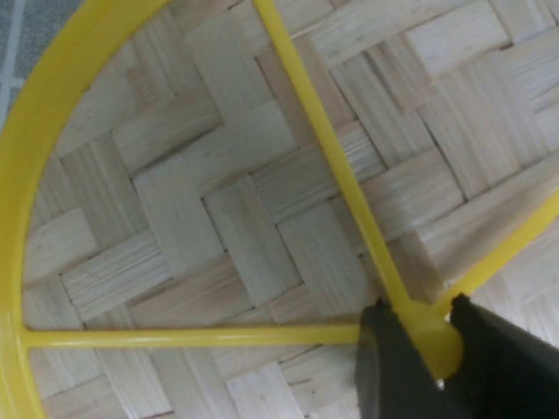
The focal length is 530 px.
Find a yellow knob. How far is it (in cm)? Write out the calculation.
Location: (434, 343)
Edges: (414, 301), (455, 371)
Apparent size = sqrt((455 - 414)**2 + (371 - 301)**2) = 81 px
Physical size ~ 1.6 cm
Distance = focal length * physical size / apparent size = 530 * 1.6 / 81 = 10.5 cm
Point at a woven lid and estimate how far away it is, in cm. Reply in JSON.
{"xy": [191, 215], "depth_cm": 13.9}
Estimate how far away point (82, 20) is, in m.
0.141
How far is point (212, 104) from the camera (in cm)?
13.7
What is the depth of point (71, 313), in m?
0.146
